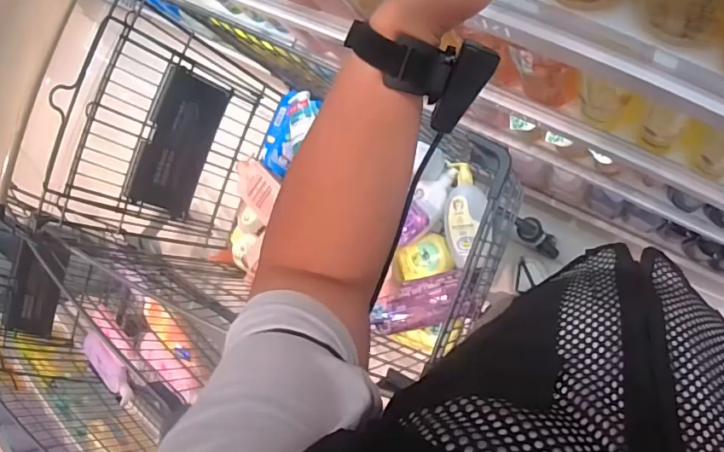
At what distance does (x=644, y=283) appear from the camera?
357 millimetres

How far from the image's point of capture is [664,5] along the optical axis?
311mm

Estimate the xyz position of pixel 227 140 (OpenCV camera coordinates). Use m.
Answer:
(-0.285, -0.167, 1.055)

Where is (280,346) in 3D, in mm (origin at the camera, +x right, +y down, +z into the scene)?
(-49, 68, 295)

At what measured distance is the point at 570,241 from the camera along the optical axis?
1.24 metres

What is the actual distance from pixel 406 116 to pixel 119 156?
71.6 cm

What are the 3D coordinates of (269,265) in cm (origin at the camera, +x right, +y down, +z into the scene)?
(-6.7, 2.8, 37.1)

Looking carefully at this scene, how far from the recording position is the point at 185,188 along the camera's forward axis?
0.99 metres

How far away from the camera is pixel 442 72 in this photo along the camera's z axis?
0.36 m

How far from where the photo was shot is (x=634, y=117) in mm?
549

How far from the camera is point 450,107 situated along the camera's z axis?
14.67 inches

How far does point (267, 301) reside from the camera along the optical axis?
0.32m

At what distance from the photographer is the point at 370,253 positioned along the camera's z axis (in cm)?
37.3
